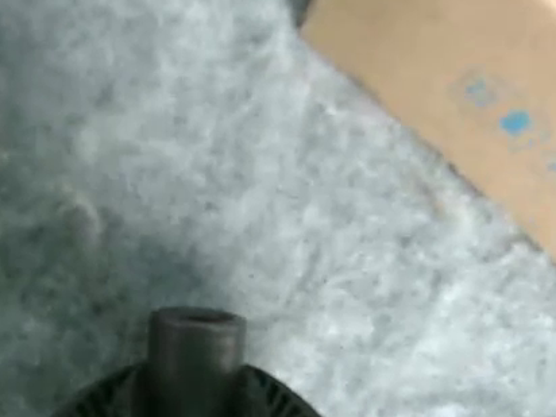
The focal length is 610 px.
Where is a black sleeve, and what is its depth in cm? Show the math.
Position in the image: (195, 343)
Opposite edges: (131, 408), (247, 408)
Size in the image = 247 − 131 = 116 px
Actual size ≈ 2.1 cm
Distance = focal length × actual size ÷ size in the image = 610 × 2.1 ÷ 116 = 11.0 cm
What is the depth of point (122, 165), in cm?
12.9
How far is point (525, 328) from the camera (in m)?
0.141
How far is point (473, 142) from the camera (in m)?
0.131
